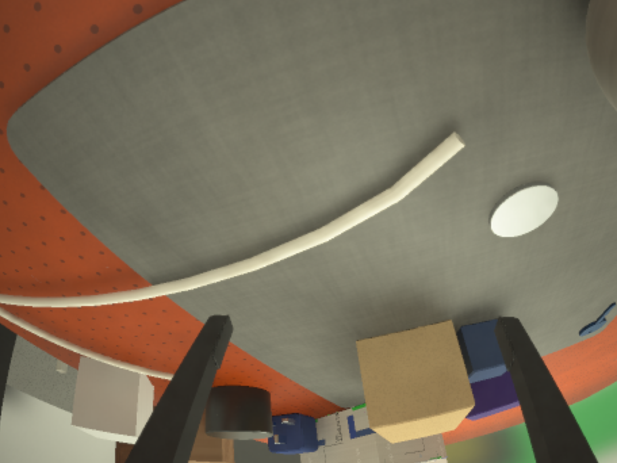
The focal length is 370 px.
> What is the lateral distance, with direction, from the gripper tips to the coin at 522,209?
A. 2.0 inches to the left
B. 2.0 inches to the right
B. 2.0 inches to the right
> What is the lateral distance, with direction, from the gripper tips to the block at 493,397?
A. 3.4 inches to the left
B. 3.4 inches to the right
B. 3.4 inches to the right
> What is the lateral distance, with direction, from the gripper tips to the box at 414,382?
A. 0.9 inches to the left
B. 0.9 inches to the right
B. 0.9 inches to the right
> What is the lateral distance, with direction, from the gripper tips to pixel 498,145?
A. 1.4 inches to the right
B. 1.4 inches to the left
A. 1.4 inches to the right
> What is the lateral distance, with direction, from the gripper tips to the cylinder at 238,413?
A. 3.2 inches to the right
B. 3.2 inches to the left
B. 3.2 inches to the left
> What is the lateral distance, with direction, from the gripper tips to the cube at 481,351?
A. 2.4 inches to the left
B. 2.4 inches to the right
B. 2.4 inches to the right
